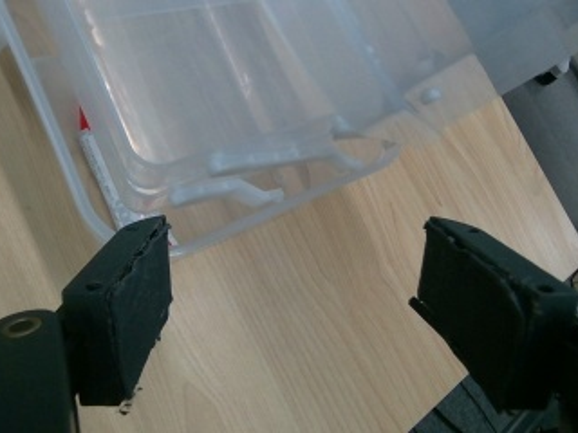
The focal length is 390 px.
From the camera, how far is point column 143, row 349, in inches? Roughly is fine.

3 in.

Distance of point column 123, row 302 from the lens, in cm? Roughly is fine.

7 cm, roughly.

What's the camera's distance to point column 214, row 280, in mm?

Around 270 mm.

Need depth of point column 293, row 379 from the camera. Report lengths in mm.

Looks like 276 mm.

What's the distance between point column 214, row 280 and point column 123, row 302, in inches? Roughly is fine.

Somewhere around 8 in.

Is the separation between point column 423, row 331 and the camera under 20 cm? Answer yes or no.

No.

